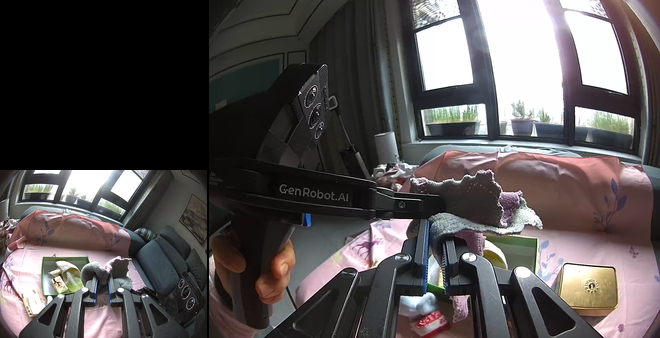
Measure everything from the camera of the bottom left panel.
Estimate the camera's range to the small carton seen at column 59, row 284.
About 28.6 centimeters

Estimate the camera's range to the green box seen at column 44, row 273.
About 32.2 centimeters

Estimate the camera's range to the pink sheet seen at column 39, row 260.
About 34.8 centimeters

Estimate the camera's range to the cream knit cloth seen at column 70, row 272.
About 33.8 centimeters

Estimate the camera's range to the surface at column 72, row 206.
About 95.5 centimeters

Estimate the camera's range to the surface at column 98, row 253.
About 66.3 centimeters

